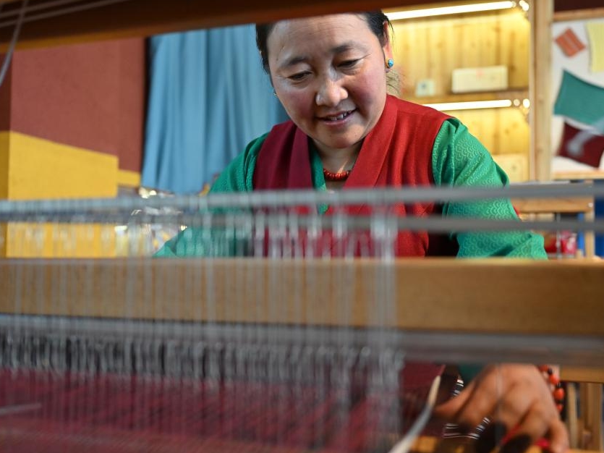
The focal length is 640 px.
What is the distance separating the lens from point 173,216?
1.70ft

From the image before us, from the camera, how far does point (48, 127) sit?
8.47ft

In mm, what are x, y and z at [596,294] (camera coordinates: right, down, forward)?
(215, 49, 467)

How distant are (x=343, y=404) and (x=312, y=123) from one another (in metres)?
0.54

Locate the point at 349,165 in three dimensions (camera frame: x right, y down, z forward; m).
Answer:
(0.08, -0.10, 1.10)

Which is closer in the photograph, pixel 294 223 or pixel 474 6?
pixel 294 223

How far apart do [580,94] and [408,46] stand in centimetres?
90

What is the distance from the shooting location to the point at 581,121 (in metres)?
3.13

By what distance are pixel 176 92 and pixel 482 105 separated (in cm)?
160

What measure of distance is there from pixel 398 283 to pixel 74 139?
8.14 ft

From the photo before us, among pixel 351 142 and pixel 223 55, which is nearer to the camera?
pixel 351 142

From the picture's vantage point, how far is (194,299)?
1.82 ft

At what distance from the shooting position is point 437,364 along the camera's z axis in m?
0.67

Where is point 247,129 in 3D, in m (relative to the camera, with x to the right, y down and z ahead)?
(-0.29, -0.52, 3.43)

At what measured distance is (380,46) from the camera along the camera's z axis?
3.37 feet

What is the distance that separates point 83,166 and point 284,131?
1839 millimetres

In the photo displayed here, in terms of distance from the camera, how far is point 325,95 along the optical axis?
0.96m

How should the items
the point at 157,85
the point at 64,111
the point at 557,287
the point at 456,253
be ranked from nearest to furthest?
the point at 557,287 → the point at 456,253 → the point at 64,111 → the point at 157,85

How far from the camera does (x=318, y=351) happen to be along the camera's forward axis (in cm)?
52

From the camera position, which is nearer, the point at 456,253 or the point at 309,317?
the point at 309,317

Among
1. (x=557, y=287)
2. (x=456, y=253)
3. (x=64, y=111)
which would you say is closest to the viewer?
(x=557, y=287)

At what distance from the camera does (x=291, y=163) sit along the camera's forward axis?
3.62ft

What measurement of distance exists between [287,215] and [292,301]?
74 millimetres
